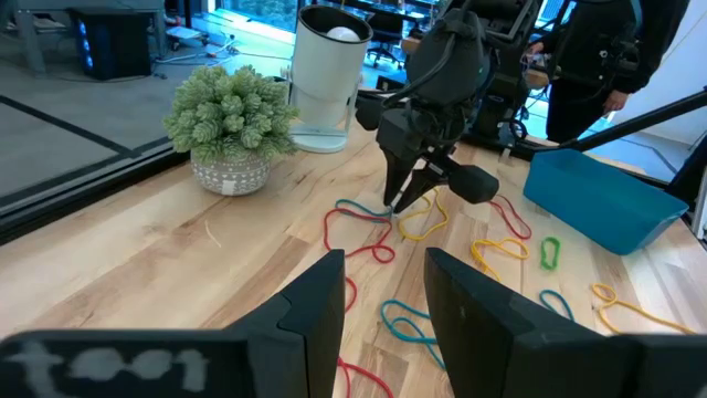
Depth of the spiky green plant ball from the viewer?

36.3cm

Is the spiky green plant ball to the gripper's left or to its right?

left

